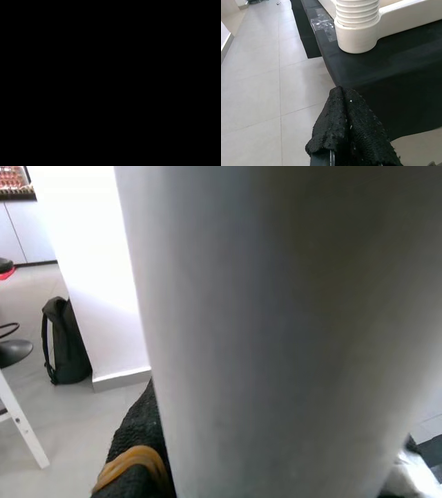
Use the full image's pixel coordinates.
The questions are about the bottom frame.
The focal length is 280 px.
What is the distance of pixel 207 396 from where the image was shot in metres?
0.053

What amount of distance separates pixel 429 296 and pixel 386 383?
0.62 inches

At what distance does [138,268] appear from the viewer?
54 millimetres

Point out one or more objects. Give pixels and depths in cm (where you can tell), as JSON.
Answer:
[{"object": "dark backpack", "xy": [61, 338]}, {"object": "leg", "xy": [277, 325], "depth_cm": 4.4}]

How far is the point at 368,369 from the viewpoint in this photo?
4.7 centimetres

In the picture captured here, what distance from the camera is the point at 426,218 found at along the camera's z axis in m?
0.039

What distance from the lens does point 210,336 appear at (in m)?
0.048

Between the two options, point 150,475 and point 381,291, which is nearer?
point 381,291

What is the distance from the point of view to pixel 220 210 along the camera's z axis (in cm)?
4.0

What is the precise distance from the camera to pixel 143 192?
0.150 feet

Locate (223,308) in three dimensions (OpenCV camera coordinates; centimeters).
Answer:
(0.1, -0.3, 4.5)

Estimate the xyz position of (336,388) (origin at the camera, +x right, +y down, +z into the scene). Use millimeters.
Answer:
(20, 10, 48)

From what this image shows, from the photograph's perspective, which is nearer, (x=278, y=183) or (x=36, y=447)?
(x=278, y=183)

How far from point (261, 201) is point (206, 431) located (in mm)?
43

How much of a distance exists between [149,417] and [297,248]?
53mm

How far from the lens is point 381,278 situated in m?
0.041

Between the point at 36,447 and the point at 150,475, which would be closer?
the point at 150,475
